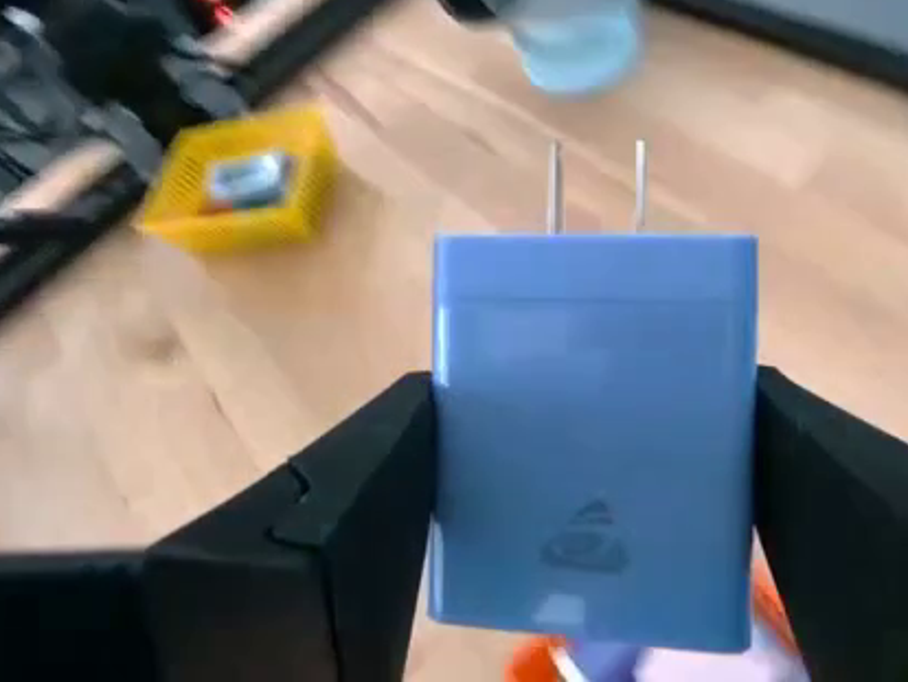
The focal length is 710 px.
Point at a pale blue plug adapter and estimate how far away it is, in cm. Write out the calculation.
Location: (595, 430)
Edges: (590, 637), (596, 236)
Size in the image = sqrt((596 - 590)**2 + (637 - 236)**2) = 401 px
Real size ~ 5.2 cm
Depth = focal length * real size / size in the image = 710 * 5.2 / 401 = 9.2 cm
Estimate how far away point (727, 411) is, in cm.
9.0
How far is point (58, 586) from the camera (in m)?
0.035
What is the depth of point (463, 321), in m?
0.096
